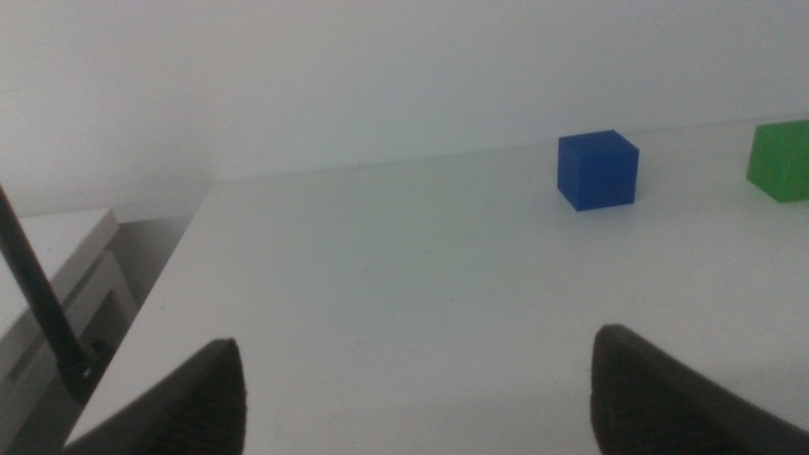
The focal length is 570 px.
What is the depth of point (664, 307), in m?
0.38
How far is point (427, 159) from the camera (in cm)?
65.2
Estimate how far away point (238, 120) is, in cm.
62.0
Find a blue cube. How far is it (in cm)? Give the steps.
Location: (597, 172)
Edge pixels: (557, 175), (637, 164)
Apparent size = √((637 - 557)² + (175 - 164)²) = 81 px
Real size ≈ 7.2 cm
Depth = focal length × real size / apparent size = 570 × 7.2 / 81 = 50.7 cm
